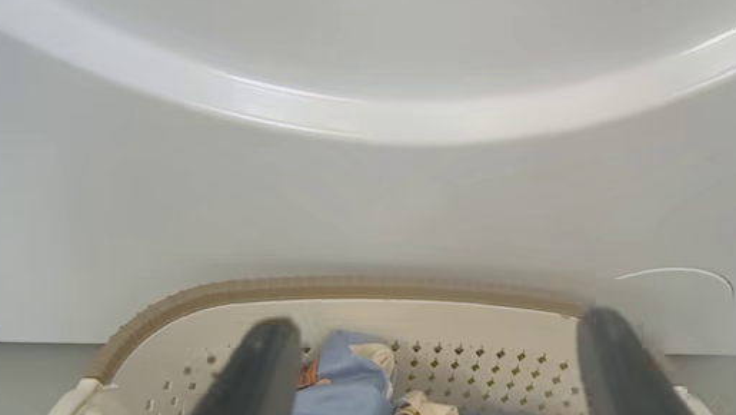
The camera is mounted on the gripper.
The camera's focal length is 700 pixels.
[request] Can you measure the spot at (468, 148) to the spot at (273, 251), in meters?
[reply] 0.119 meters
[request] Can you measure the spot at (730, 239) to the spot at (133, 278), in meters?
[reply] 0.321 meters
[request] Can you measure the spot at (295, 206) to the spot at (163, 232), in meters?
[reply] 0.066 meters
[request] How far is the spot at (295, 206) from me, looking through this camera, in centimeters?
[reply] 34.3 centimeters
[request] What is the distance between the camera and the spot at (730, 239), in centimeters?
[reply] 36.7 centimeters
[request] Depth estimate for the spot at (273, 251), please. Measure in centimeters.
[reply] 37.1 centimeters
